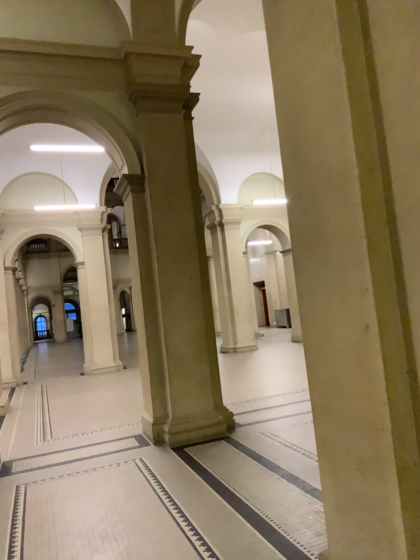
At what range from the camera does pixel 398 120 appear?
1.65 meters

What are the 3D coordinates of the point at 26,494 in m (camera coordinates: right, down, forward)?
(-1.65, 1.99, 4.20)

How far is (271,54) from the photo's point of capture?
87.0 inches

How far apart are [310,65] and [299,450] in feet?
12.1

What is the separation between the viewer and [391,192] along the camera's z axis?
1.71m

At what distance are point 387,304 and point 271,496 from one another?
2.44 m

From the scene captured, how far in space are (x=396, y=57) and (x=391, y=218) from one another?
566 mm

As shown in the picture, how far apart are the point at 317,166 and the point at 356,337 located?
73 centimetres

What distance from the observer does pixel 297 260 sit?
2133mm

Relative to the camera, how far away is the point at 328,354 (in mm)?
1999

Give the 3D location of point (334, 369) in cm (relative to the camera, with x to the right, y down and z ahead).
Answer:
(53, 40, 196)

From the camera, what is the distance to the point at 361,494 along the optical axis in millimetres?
1851

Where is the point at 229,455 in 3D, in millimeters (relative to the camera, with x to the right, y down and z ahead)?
(205, 1798, 4613)

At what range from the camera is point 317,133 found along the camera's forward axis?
76.9 inches

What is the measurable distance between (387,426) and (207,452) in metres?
3.39

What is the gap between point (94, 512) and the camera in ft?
12.0

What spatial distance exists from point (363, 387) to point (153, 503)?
8.42 feet

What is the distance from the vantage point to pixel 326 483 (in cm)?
209
